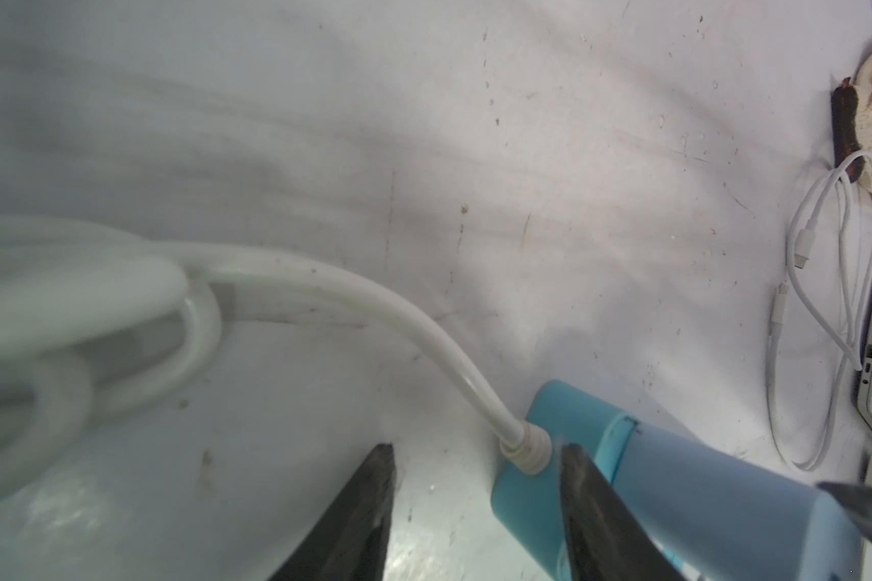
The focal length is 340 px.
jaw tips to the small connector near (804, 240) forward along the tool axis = 154 millimetres
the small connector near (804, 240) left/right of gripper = right
